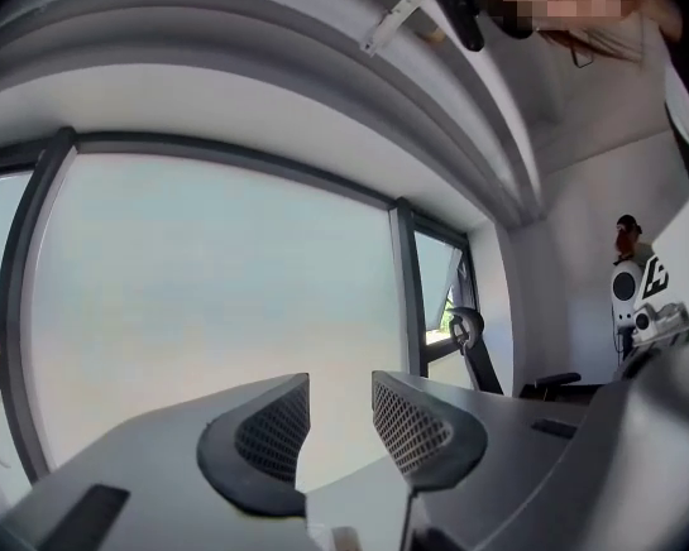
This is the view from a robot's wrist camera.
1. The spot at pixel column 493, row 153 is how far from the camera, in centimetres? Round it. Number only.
83
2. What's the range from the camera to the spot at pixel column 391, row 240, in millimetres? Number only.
1018
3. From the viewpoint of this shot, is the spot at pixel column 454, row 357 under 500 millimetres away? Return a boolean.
False
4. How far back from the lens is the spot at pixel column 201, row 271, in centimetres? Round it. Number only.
51
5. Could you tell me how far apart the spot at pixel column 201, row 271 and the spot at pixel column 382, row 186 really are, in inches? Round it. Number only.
34
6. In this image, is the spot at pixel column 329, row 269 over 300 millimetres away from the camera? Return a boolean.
True
